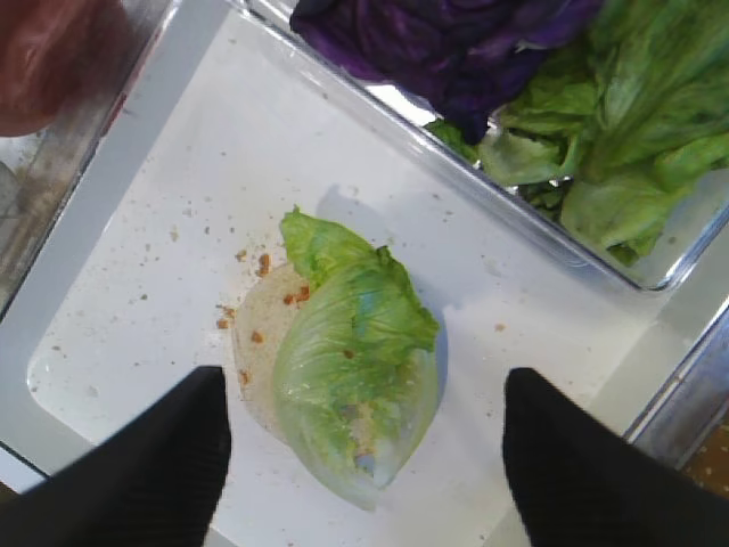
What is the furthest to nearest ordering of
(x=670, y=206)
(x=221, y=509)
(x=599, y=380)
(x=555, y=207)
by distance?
(x=221, y=509)
(x=599, y=380)
(x=555, y=207)
(x=670, y=206)

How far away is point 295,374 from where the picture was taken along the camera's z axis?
225 mm

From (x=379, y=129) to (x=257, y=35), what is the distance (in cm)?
7.0

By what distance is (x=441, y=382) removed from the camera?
0.847 feet

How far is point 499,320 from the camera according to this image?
25.3cm

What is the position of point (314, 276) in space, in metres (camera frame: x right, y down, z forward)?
(-0.021, 0.008, 0.223)

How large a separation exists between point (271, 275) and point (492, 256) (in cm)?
10.1

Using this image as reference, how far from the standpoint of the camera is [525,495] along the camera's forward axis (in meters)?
0.103

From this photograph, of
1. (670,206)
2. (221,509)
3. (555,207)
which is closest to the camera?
(670,206)

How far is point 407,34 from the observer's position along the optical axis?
0.212m

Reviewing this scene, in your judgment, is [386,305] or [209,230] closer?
[386,305]

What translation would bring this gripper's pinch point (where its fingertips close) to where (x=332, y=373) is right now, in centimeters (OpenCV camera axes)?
(-1.4, 1.4, 10.3)

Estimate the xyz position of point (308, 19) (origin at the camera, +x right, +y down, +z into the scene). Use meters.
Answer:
(-0.025, -0.100, 0.237)

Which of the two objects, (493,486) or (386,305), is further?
(493,486)

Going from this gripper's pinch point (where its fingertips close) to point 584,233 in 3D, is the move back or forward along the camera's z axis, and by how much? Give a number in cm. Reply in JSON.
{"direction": "forward", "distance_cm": 9.5}

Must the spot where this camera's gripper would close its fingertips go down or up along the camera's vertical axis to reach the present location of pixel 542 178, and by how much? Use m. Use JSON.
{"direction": "up", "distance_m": 0.064}

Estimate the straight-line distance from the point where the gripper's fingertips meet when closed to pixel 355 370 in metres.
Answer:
0.104

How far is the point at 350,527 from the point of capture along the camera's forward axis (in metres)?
0.268

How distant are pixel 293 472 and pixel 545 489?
0.650 feet

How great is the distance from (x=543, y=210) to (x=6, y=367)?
10.34 inches

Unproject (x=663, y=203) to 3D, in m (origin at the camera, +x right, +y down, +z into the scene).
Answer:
(0.110, -0.020, 0.209)

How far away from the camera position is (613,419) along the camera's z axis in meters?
0.241

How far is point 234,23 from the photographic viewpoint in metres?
0.255

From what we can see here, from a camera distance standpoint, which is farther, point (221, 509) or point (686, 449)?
point (221, 509)

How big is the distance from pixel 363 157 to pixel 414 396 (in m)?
0.108

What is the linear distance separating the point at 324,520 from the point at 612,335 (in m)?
0.160

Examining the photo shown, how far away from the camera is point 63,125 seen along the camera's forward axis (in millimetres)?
262
